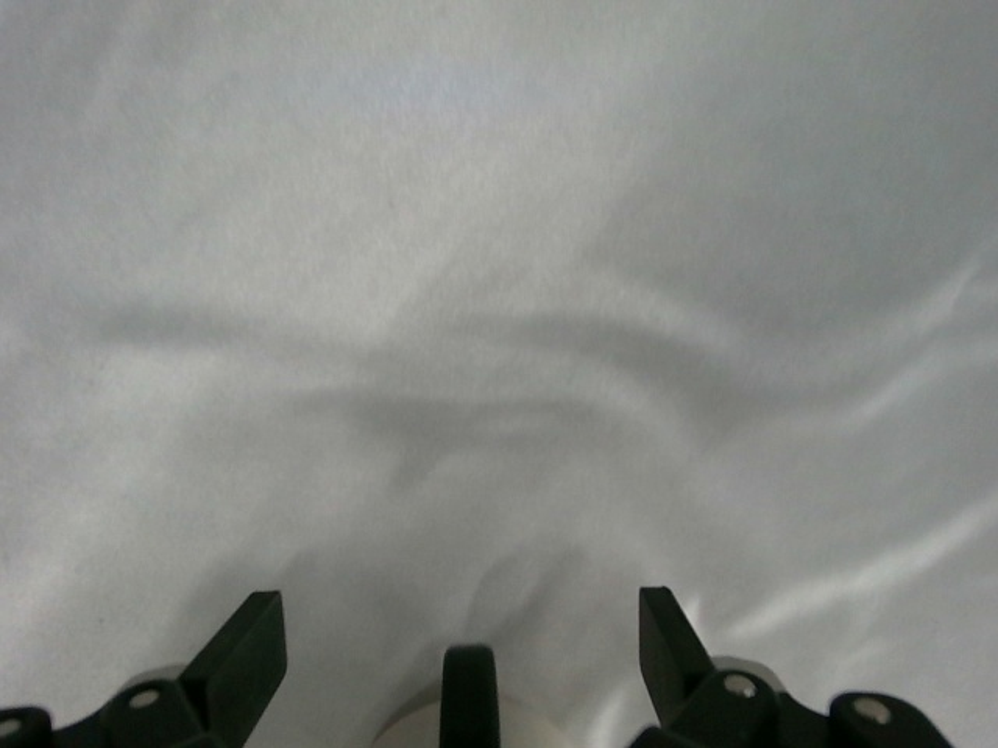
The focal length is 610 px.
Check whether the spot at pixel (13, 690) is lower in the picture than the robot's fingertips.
yes
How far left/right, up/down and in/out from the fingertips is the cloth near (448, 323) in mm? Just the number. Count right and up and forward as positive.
-7, +73, +44
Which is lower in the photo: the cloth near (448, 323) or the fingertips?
the fingertips
